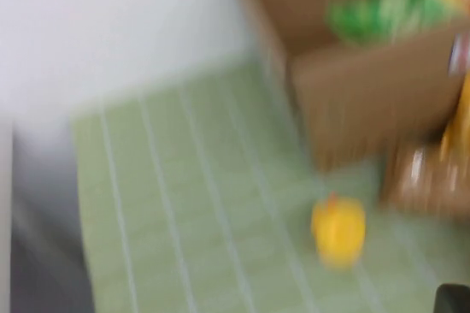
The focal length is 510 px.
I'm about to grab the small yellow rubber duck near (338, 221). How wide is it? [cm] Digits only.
4.5
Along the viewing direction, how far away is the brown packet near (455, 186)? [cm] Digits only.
42.2
